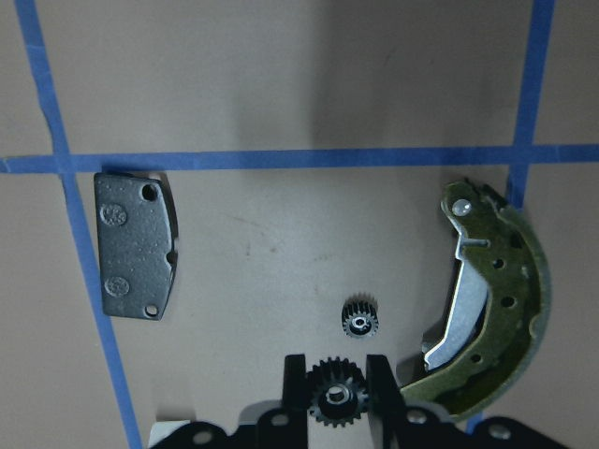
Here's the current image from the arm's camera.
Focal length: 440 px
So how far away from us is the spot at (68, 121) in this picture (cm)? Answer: 23.0 centimetres.
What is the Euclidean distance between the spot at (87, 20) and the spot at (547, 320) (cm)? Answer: 27.8 centimetres.
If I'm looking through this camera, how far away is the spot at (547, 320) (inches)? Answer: 9.2 inches.
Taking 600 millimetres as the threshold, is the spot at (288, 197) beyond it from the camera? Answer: No.
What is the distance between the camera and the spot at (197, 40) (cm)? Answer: 21.2 centimetres.
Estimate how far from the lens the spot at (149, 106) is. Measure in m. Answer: 0.227 metres.
